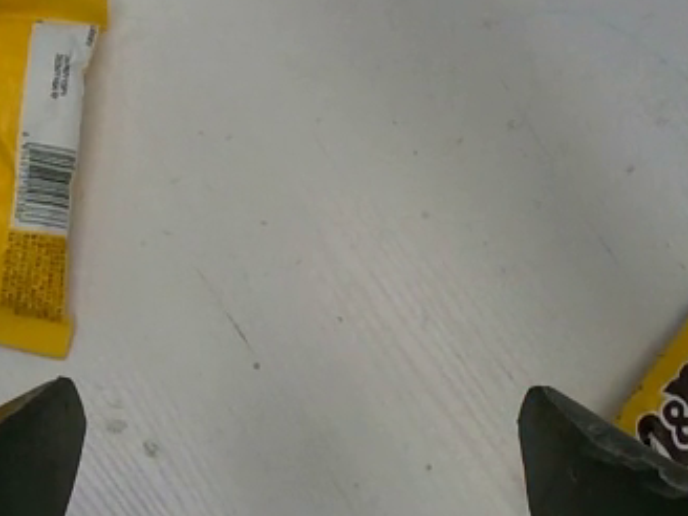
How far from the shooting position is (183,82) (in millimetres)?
312

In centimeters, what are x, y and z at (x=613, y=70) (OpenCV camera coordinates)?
(10.3, -7.1, 31.9)

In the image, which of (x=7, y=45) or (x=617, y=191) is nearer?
(x=7, y=45)

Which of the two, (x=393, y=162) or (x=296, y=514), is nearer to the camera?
(x=296, y=514)

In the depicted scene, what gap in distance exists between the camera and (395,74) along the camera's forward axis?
0.32m

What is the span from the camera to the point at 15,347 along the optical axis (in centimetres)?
29.2

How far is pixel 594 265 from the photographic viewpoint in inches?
12.12

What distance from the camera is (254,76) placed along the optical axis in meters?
0.31

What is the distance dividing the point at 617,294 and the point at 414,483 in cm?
10.3

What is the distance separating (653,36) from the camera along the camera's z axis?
12.66 inches

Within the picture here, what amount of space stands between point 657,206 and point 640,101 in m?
0.04

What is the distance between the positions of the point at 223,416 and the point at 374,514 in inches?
2.57

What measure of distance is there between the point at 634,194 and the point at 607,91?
4.1 cm

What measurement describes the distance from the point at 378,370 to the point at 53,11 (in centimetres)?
17.3

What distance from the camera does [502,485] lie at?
0.967 feet

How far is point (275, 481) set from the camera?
0.29m

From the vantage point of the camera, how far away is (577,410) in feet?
0.42

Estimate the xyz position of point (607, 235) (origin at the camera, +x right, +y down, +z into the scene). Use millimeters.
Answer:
(99, -8, 310)

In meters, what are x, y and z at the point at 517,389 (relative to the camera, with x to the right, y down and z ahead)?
(0.064, 0.048, 0.300)

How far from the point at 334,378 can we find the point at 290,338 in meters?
0.02
